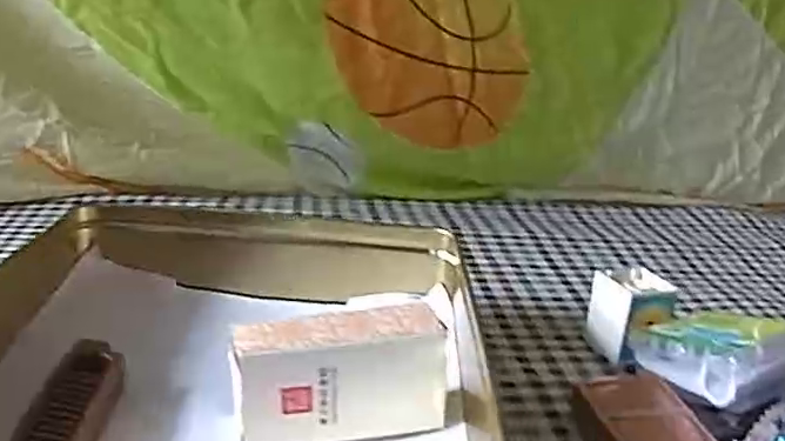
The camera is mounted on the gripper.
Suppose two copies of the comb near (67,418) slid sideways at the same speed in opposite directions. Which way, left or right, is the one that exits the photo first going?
left
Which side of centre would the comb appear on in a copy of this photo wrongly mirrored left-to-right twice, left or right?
left
